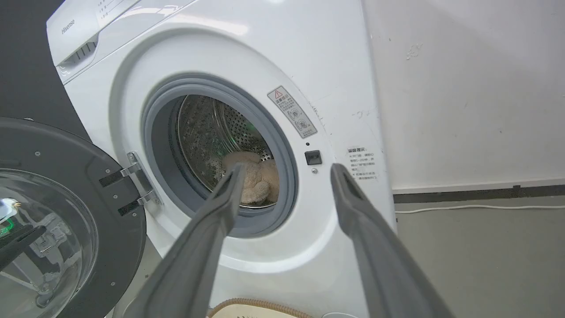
Prompt: Quick one: point (418, 244) or point (319, 222), which is farther out from the camera?
Response: Between point (319, 222) and point (418, 244), the more distant from the lens is point (418, 244).

Prompt: Give an estimate of the distance between point (237, 27) and point (418, 244). (in centimeters)
Response: Between point (237, 27) and point (418, 244), the distance is 77.3 cm.

Prompt: I'd like the distance from the camera to point (49, 34). (in centimeters)
Response: The camera is separated from point (49, 34) by 40.4 cm.

Prompt: Need the closer of point (152, 14) and point (64, 183) to the camera.
Response: Out of point (152, 14) and point (64, 183), closest to the camera is point (152, 14).

Prompt: How far do you reckon point (496, 266) is from point (64, 183)? (in centimeters)
Response: The estimated distance from point (64, 183) to point (496, 266) is 101.2 cm.

Prompt: I'm wondering how far point (49, 34) is from point (152, 14). (in centimeters)
Response: distance from point (152, 14) to point (49, 34) is roughly 29.6 cm

